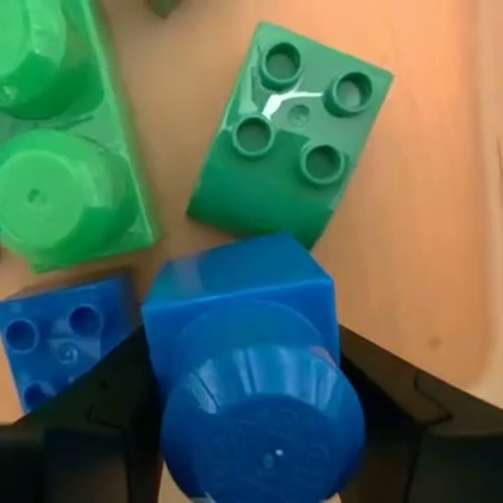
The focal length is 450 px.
**To be placed on the light green brick at pixel (x=41, y=140), does the blue brick at pixel (x=253, y=368) have to go down or up in the frame?**
up

**does moving the blue brick at pixel (x=253, y=368) to the dark green brick at pixel (x=292, y=137) mean bringing it closer to the camera or farther from the camera?**
farther

**If you use the light green brick at pixel (x=41, y=140) as a reference, is the dark green brick at pixel (x=292, y=137) on the left or the right in the photo?**
right

**Is the dark green brick at pixel (x=292, y=137) under 56 mm wide? True or false?**
true

**Compared with the blue brick at pixel (x=253, y=368), which side is the light green brick at pixel (x=41, y=140) on in the image, left or right?**
left

**The dark green brick at pixel (x=292, y=137) stays where it is. Does the blue brick at pixel (x=253, y=368) need to move up or down in the image to get there?**
up

